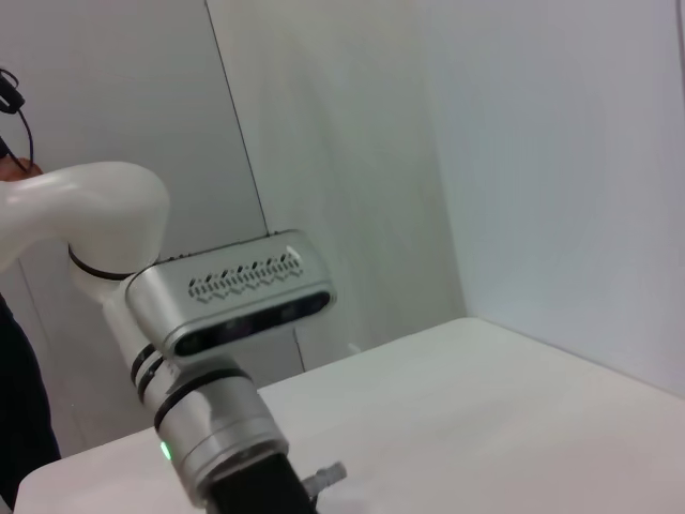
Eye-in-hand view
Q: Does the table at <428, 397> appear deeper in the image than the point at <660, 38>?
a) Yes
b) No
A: a) Yes
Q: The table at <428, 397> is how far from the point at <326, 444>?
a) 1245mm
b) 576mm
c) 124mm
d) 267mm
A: c) 124mm
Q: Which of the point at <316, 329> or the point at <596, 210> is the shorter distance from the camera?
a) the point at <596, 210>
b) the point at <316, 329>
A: a) the point at <596, 210>
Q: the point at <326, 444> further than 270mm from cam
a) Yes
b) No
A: a) Yes
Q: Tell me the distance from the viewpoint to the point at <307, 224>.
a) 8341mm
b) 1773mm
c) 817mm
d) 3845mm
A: b) 1773mm
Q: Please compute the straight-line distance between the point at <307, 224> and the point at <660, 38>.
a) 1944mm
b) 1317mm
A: b) 1317mm
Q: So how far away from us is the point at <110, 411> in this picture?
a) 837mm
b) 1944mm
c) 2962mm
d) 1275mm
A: b) 1944mm
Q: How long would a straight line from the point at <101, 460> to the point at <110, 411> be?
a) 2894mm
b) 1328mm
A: b) 1328mm
